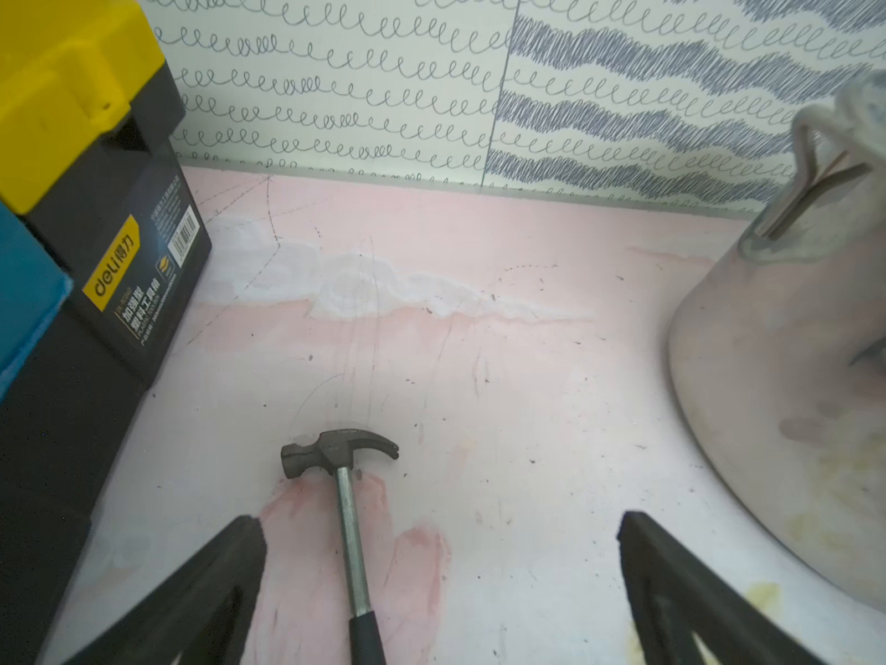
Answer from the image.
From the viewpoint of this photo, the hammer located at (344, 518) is 20 cm away.
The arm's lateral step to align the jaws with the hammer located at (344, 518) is 5 cm to the left.
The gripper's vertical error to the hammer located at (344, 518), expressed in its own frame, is 9 cm down.
